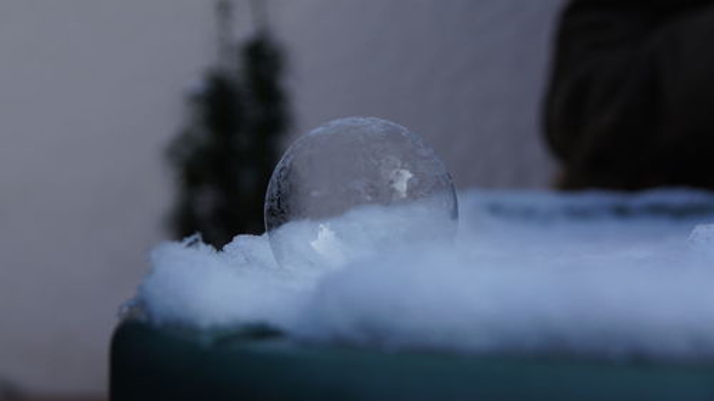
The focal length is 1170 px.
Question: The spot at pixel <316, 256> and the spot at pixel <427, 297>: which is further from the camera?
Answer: The spot at pixel <316, 256>.

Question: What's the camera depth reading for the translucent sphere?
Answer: 0.332 meters.

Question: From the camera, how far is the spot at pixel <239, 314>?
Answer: 0.258 meters.

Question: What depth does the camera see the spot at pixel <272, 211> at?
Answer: 0.333 meters.

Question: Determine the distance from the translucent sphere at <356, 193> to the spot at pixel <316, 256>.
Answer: 0.028 meters.

